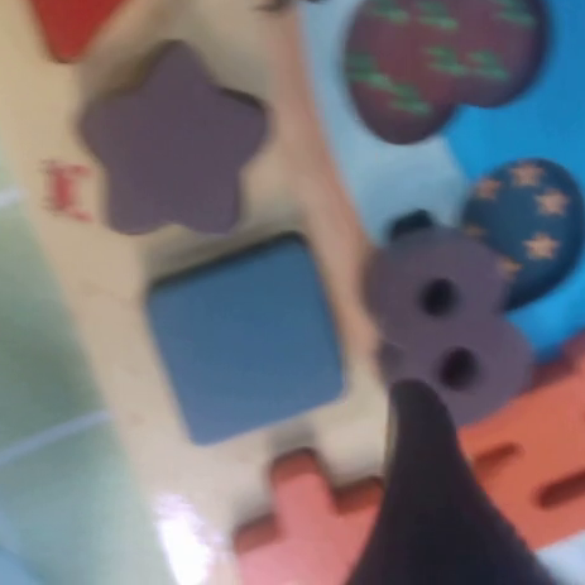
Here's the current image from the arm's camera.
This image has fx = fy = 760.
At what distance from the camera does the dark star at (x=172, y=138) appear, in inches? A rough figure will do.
Around 5 in
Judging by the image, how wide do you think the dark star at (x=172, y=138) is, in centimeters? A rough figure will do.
Around 3 cm
